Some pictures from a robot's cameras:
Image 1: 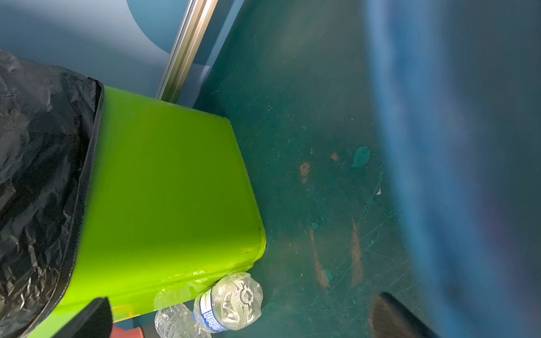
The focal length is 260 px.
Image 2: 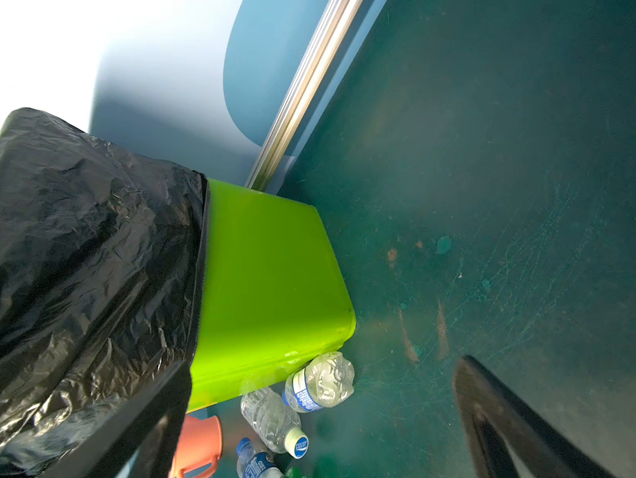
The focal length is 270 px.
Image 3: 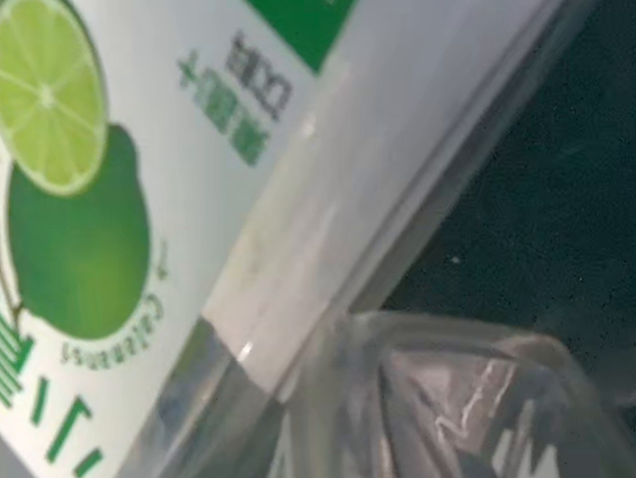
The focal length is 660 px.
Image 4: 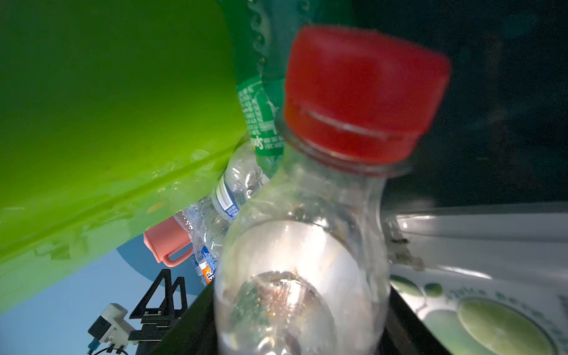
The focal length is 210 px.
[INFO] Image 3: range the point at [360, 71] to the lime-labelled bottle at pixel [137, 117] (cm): 2.8
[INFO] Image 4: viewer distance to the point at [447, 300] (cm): 8.1
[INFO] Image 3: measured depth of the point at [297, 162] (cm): 7.0
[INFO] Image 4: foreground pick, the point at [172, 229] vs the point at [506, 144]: point at [506, 144]
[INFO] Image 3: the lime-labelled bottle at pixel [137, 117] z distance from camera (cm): 7.9
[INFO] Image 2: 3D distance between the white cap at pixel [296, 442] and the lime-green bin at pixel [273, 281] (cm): 24.7
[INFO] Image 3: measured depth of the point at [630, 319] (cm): 8.8
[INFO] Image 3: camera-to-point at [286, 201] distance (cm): 7.2
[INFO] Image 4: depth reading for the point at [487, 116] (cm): 7.9
